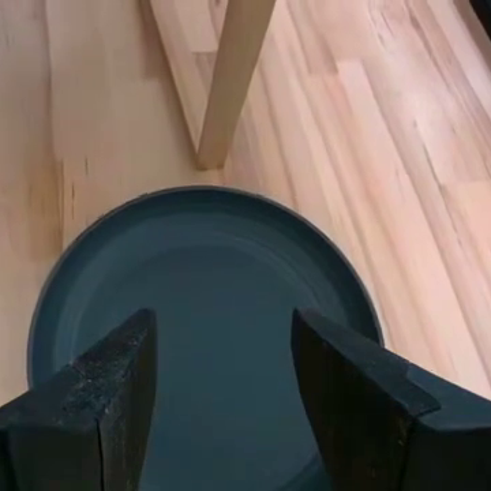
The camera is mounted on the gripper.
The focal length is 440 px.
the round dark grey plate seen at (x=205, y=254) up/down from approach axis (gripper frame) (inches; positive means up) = -1.8
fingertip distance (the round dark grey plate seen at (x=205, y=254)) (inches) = 6.6
